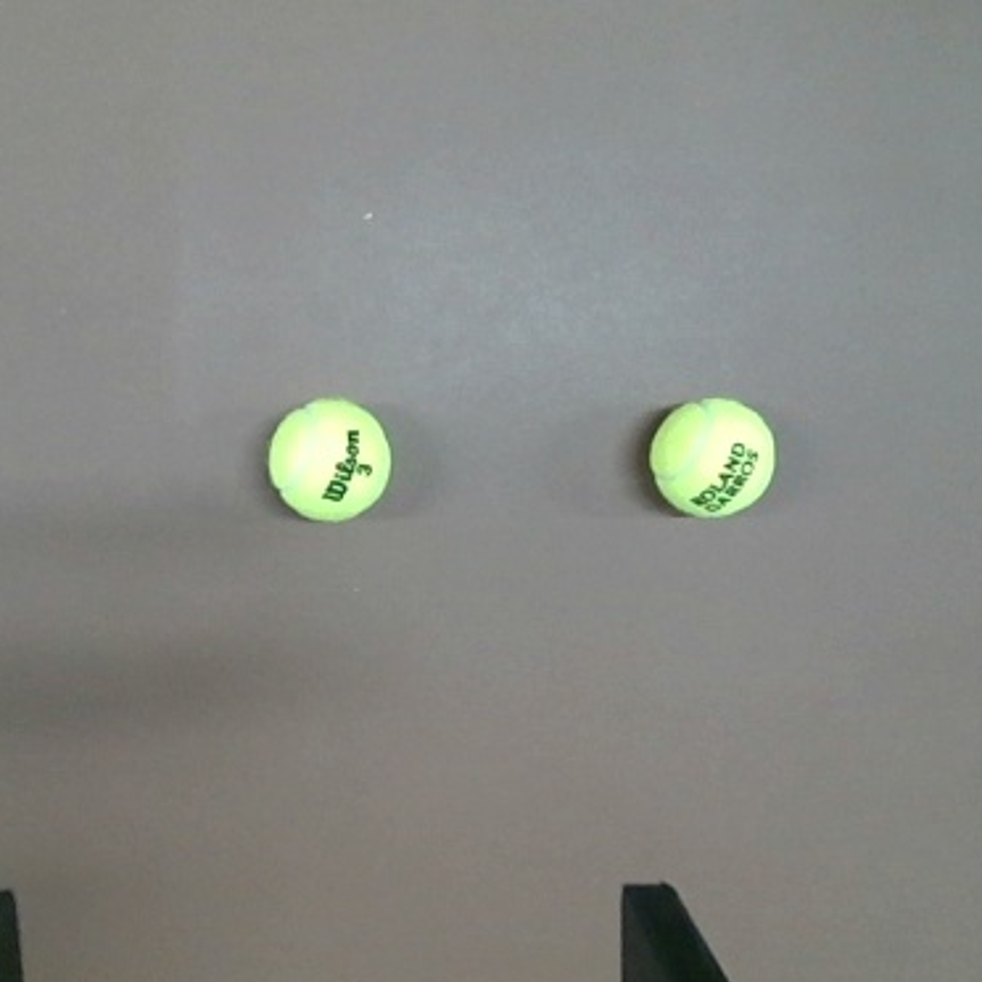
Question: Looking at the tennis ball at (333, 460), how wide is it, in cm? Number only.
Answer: 6.4

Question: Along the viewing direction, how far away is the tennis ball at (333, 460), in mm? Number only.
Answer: 538

